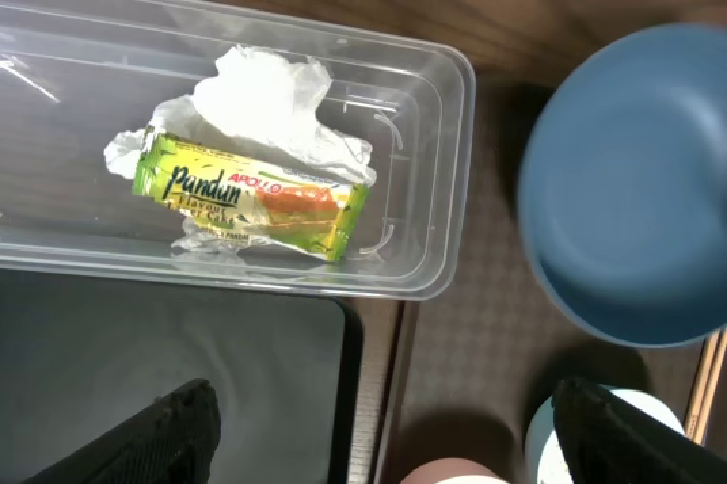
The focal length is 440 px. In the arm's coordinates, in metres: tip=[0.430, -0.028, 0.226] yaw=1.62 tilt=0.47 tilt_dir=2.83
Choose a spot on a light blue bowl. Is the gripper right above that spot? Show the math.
Light blue bowl: at (670, 151)
Going straight down, the gripper lands at: (326, 284)
Gap right in the image: about 0.256 m
Gap up in the image: about 0.103 m
Image right, in the arm's axes = (cos(yaw), sin(yaw)) = (cos(1.62), sin(1.62)) = (-0.049, 0.999)
Image up, in the arm's axes = (-sin(yaw), cos(yaw)) = (-0.999, -0.049)
Move = gap right * image right + gap up * image up = 0.256 * (-0.049, 0.999) + 0.103 * (-0.999, -0.049) = (-0.115, 0.251) m
Goal = tip + move = (0.430, -0.028) + (-0.115, 0.251) = (0.315, 0.223) m
Distance to move = sqrt((-0.115)^2 + 0.251^2) = 0.276 m
Lined up (within 0.02 m)? 0.276 >= 0.02, so no
